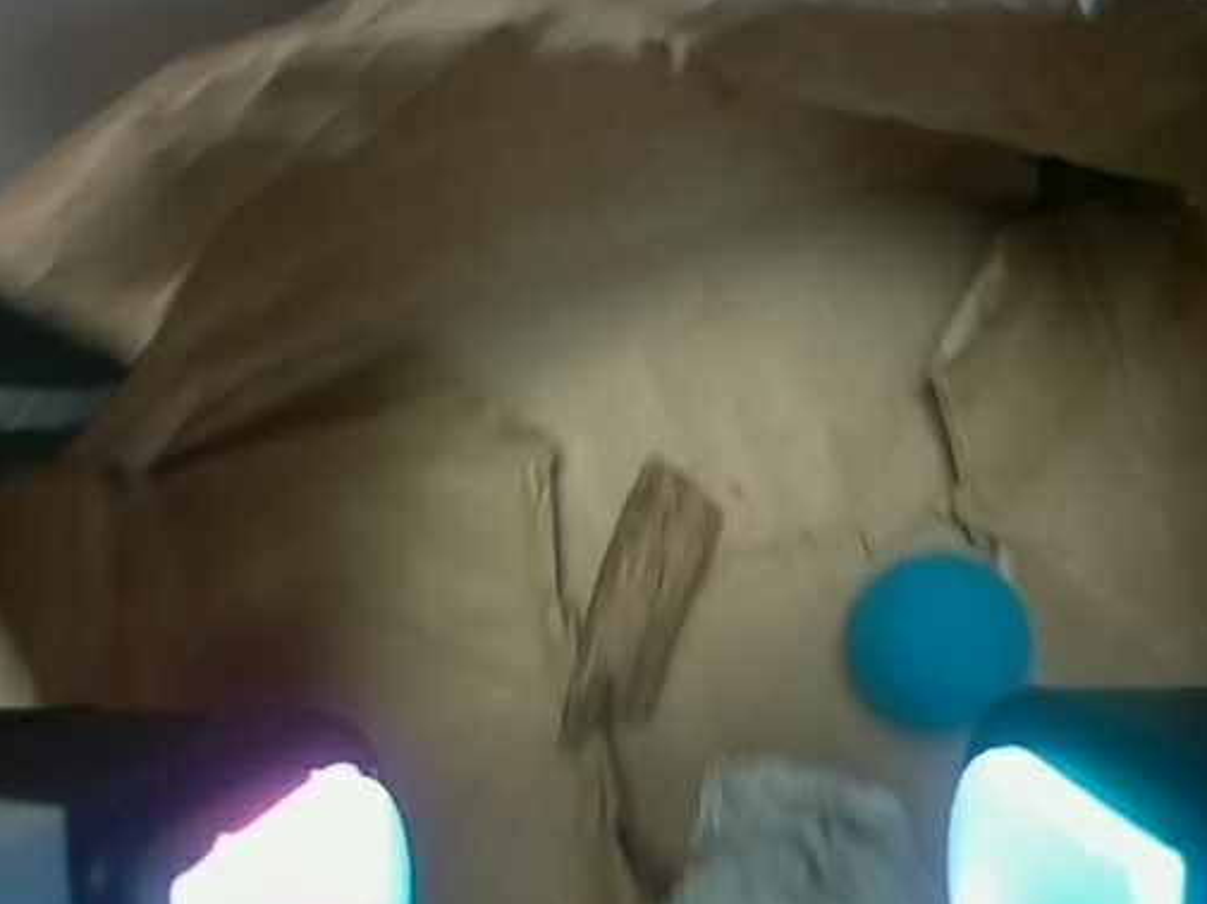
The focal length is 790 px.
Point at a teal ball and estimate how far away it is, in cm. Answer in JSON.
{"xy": [940, 642], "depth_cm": 16.8}
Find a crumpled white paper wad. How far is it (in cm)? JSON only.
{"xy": [801, 888], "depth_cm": 15.6}
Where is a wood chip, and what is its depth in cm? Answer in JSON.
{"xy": [639, 596], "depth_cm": 18.2}
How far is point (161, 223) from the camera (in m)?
0.091
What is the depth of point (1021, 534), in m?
0.194
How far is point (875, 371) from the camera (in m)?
0.198
